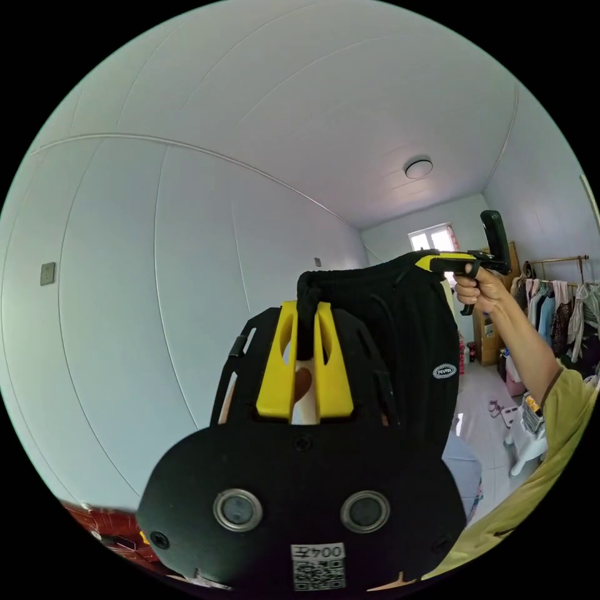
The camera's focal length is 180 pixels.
Work out how far the point at (452, 235) is from the camera's viewpoint.
A: 9.9 m
B: 5.8 m
C: 3.4 m
C: 3.4 m
Distance of the point at (410, 244) from the lens?
A: 4.1 m
B: 1.9 m
A: 4.1 m
What's the distance to the point at (447, 209) from the camera position?
A: 3.4 m
B: 4.9 m
A: 3.4 m
Any idea how far the point at (404, 224) is from the point at (447, 209)?
A: 2.8 m
B: 0.3 m
C: 1.4 m
D: 0.7 m
C: 1.4 m
